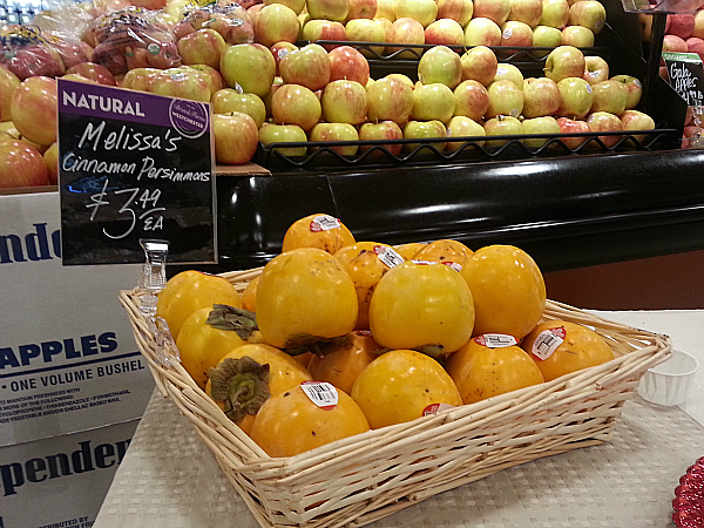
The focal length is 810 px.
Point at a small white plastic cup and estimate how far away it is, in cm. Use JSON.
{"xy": [669, 379], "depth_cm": 66.8}
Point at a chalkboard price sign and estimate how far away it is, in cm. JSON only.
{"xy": [133, 175], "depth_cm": 74.0}
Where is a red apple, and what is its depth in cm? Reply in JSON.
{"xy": [35, 109], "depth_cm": 87.6}
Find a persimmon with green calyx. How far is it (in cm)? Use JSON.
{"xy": [422, 309], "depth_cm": 56.7}
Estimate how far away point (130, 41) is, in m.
1.005
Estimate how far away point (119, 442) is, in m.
0.945
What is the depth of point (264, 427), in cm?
51.7
